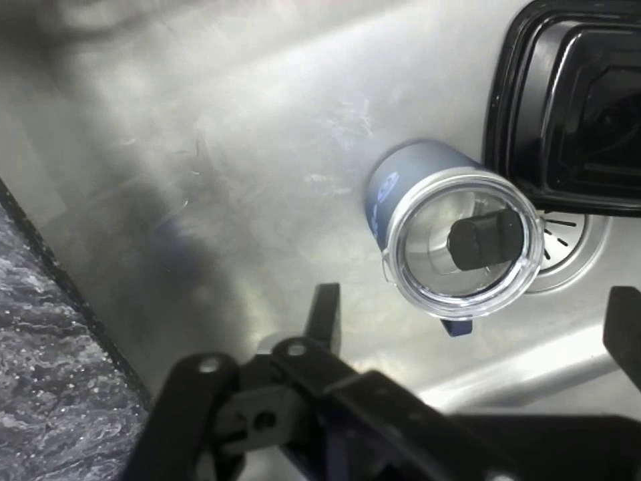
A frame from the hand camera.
Find the distance between the lid near (x=463, y=252) and the camera.
approx. 0.30 m
Looking at the lid near (x=463, y=252), how wide is it?
approx. 0.09 m
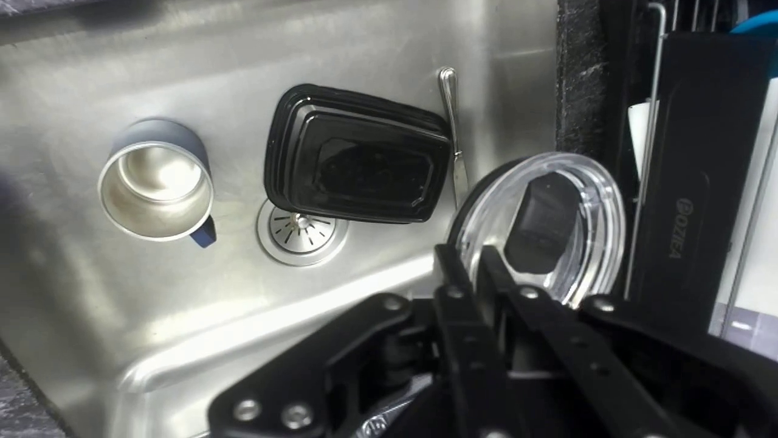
Find the distance between the drain near (x=301, y=238) and the camera.
approx. 0.57 m
Looking at the black container near (x=360, y=152), how wide is it?
approx. 0.14 m
